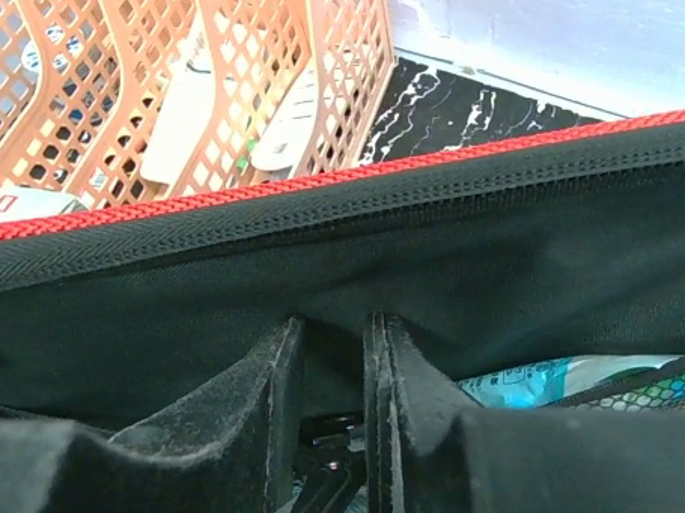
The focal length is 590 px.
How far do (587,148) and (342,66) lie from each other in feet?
1.175

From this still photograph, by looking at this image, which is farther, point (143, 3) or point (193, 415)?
point (143, 3)

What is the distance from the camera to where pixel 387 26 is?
19.99 inches

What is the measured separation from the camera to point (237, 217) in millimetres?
105

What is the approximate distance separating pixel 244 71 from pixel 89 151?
0.422 ft

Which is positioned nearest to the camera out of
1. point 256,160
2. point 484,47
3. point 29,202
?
point 29,202

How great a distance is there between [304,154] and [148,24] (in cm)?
18.3

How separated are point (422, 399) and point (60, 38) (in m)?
0.513

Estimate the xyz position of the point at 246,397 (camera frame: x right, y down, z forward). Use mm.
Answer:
(-14, 21, 88)

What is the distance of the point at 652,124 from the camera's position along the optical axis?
0.338ft

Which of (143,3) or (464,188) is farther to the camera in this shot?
(143,3)

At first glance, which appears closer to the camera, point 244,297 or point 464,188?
point 464,188

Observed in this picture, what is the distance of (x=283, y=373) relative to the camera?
0.326ft

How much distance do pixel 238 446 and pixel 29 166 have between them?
490mm

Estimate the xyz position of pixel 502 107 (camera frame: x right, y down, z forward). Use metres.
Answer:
(0.135, -0.126, 0.495)

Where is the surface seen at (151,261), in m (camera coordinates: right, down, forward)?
(-0.035, 0.001, 0.110)

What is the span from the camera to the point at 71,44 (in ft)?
1.701

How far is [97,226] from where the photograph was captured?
0.108 metres

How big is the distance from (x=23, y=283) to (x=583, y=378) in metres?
0.132

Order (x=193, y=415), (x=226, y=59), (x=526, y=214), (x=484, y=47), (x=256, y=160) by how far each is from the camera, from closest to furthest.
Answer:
(x=193, y=415) < (x=526, y=214) < (x=226, y=59) < (x=256, y=160) < (x=484, y=47)

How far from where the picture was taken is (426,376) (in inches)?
3.82

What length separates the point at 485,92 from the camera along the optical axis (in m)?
0.507

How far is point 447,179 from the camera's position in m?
0.101
